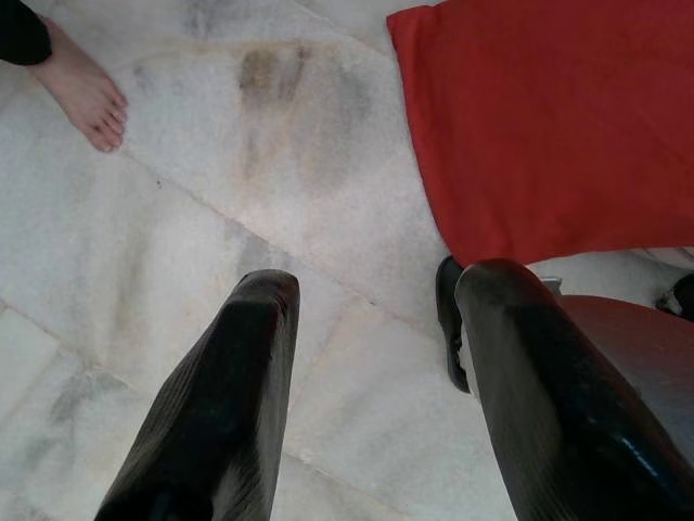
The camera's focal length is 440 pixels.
Input: What distance separates the red pillow near (565, 119) from the camera in m? Return JSON.
Output: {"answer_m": 0.383}
Input: the depth at the spot at pixel (677, 38) in m? Return JSON.
Output: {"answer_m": 0.301}
Input: How do the spot at pixel (637, 145) and the spot at pixel (254, 182) compare, which is closer to the camera? Return JSON.
Output: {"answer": "spot at pixel (637, 145)"}
Input: For this image, is the spot at pixel (28, 423) less than 1 metre away from the camera? Return JSON.
Output: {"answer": true}
Input: Estimate the distance between the camera and the spot at pixel (523, 34). Measure in m. Return JSON.
Output: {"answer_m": 0.408}
Input: I'd like to know the distance between the red pillow near (565, 119) and the spot at pixel (176, 47). Measure in m. Return JSON.
Output: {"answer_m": 0.561}
Input: I'd like to know how much farther the spot at pixel (176, 47) is than the spot at pixel (603, 217) from where the camera is. Measure in m. Return JSON.
Output: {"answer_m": 0.280}
